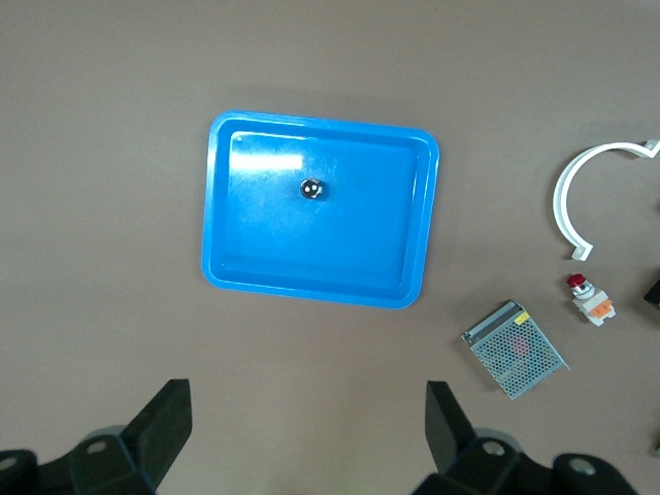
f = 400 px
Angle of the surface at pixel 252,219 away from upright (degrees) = 90 degrees
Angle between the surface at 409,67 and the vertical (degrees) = 90 degrees
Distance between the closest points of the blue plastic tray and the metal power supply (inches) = 4 inches
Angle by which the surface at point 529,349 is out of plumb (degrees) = 86 degrees
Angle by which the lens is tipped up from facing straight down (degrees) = 8 degrees
